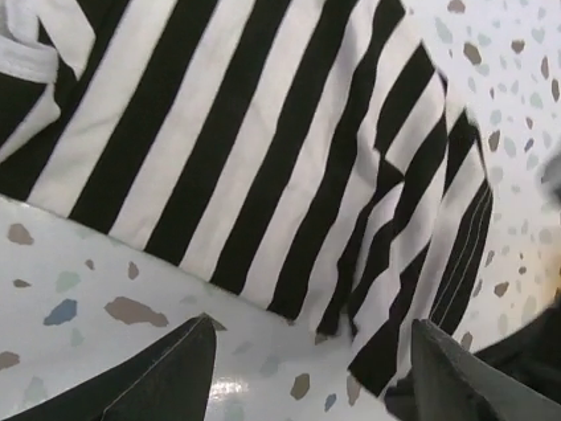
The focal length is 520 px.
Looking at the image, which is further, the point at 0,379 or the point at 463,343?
the point at 463,343

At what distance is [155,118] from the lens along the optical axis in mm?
277

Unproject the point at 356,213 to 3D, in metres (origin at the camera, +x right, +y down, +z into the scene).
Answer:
(0.050, 0.002, 0.334)

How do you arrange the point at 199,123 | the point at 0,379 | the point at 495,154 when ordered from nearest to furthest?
the point at 0,379, the point at 199,123, the point at 495,154

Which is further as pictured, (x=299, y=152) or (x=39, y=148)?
(x=299, y=152)

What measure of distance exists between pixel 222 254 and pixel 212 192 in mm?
34

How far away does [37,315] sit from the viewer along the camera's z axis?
243 mm

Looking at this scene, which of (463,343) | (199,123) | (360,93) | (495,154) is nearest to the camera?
(199,123)

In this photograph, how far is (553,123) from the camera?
44.8 centimetres

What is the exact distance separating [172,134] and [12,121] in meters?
0.072

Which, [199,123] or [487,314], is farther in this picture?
[487,314]

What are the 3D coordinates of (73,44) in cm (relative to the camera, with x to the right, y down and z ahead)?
(-9.8, -7.9, 26.3)

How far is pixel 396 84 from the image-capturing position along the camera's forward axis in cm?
34.9

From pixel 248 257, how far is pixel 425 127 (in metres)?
0.152

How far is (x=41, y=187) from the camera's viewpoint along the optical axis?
250 millimetres

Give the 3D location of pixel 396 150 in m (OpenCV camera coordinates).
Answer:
(0.077, -0.040, 0.341)

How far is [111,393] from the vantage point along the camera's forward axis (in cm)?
9.1

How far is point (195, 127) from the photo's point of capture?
287 millimetres

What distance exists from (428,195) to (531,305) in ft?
0.541

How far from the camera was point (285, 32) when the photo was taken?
12.56 inches

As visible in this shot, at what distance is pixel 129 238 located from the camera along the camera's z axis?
0.871 feet

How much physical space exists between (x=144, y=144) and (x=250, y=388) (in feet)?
0.470

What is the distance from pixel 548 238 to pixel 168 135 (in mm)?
337
